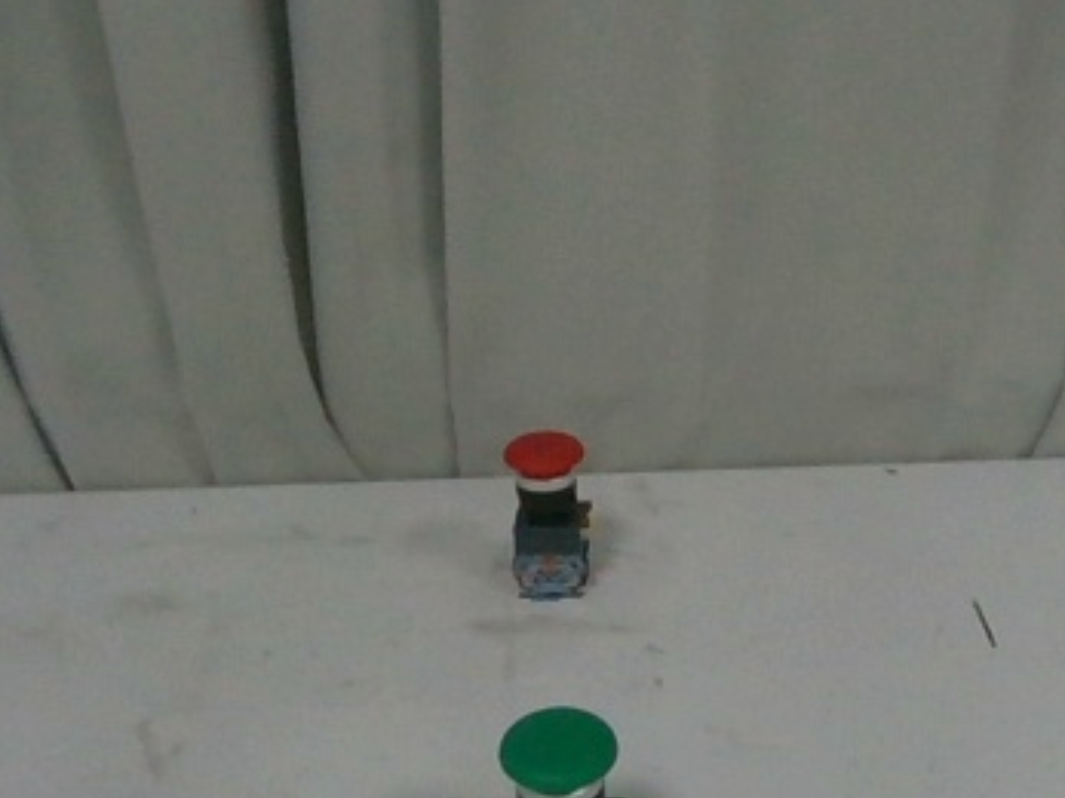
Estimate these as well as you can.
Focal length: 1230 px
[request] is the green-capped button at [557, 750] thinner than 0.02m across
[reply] no
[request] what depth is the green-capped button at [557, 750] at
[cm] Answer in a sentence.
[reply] The estimated depth of the green-capped button at [557, 750] from the camera is 39.2cm.
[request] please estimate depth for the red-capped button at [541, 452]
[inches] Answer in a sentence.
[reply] Relative to the camera, the red-capped button at [541, 452] sits at a depth of 22.8in.
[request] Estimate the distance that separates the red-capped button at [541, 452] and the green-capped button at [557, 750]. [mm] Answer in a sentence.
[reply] Between the red-capped button at [541, 452] and the green-capped button at [557, 750], the distance is 218mm.
